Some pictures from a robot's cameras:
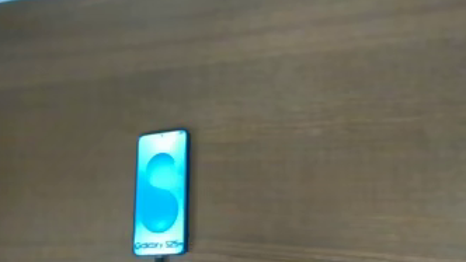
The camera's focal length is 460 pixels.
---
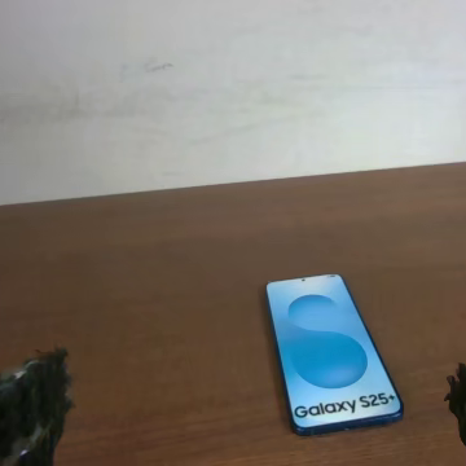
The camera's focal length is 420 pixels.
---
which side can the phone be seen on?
right
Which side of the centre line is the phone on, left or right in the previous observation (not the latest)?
left
